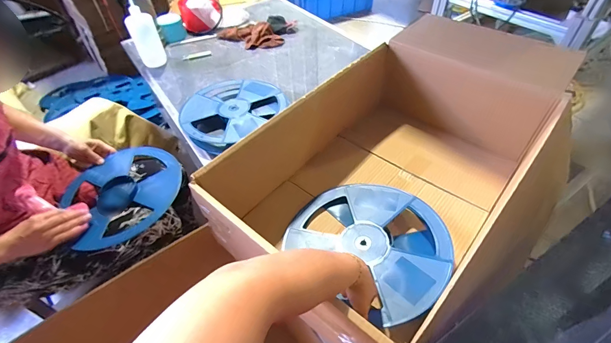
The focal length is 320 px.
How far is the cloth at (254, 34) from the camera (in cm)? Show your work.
Edge pixels: (217, 33), (283, 43)
Real size: about 28.2 cm
Apparent size = sqrt((283 - 217)^2 + (43 - 33)^2) = 67 px
Distance from the camera = focal length * real size / apparent size = 320 * 28.2 / 67 = 134.7 cm
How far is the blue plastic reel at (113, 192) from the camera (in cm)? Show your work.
Edge pixels: (71, 247), (182, 178)
Real size: about 34.3 cm
Apparent size = sqrt((182 - 71)^2 + (247 - 178)^2) = 131 px
Distance from the camera = focal length * real size / apparent size = 320 * 34.3 / 131 = 83.8 cm
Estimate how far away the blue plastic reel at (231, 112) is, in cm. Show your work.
Edge pixels: (189, 136), (269, 83)
Real size: about 30.0 cm
Apparent size = sqrt((269 - 189)^2 + (136 - 83)^2) = 96 px
Distance from the camera = focal length * real size / apparent size = 320 * 30.0 / 96 = 100.0 cm
